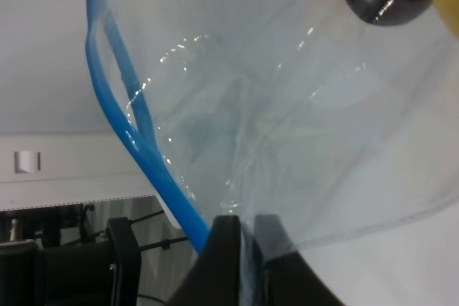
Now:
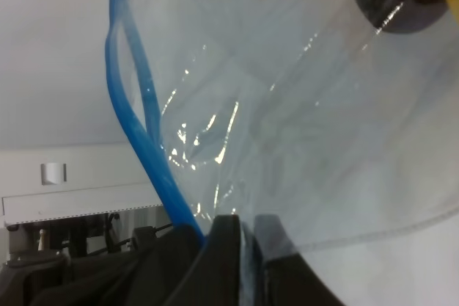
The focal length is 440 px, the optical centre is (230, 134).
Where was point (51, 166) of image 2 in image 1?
[25, 155]
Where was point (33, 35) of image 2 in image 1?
[9, 19]
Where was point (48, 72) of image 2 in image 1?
[24, 57]
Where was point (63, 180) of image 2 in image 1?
[37, 168]
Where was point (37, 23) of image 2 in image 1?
[13, 6]
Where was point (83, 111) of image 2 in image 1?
[60, 98]
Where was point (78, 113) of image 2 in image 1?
[55, 101]
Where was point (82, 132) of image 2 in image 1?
[58, 120]
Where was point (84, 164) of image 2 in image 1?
[60, 153]
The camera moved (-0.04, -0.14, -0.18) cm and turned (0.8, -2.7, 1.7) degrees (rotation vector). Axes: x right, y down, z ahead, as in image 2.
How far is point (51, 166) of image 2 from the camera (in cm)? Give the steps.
In image 1: (25, 155)
Lens distortion: small
With the camera's turn undone = (25, 155) rotated by (-0.8, 2.7, -1.7) degrees = (50, 166)
Disparity in x = 50 − 51 = -1 px, too small to triangulate
Depth ≈ 160.0 cm
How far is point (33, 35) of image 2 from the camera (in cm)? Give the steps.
In image 1: (9, 19)
Lens distortion: small
With the camera's turn undone = (9, 19) rotated by (-0.8, 2.7, -1.7) degrees = (32, 34)
Disparity in x = 32 − 33 = -1 px, too small to triangulate
Depth ≈ 83.7 cm
